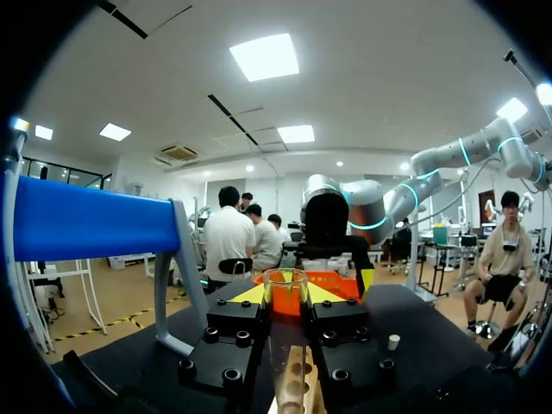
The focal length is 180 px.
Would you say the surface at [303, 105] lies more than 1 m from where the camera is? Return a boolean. True
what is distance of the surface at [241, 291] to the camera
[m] About 0.59 m
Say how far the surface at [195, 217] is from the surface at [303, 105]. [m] About 2.47 m
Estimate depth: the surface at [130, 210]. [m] About 0.15 m
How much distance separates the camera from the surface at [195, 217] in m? About 2.88 m
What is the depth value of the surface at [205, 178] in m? About 5.47 m
